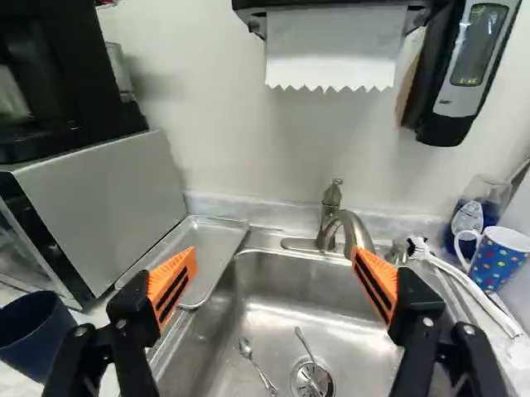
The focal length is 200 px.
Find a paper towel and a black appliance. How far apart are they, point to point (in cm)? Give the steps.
Paper towel: at (331, 49), depth: about 29.3 cm
Black appliance: at (62, 78), depth: about 33.5 cm
Gap in the image plane: about 46.1 cm
Depth gap = 33.5 - 29.3 = 4.2 cm
Distance = sqrt(gap in the image plane^2 + depth gap^2) = sqrt(46.1^2 + 4.2^2) = 46.3 cm
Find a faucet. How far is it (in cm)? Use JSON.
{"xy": [331, 219], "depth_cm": 46.7}
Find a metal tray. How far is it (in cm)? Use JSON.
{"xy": [216, 240], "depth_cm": 62.2}
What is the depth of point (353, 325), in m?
0.577
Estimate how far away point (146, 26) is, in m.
0.493
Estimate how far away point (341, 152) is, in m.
0.549
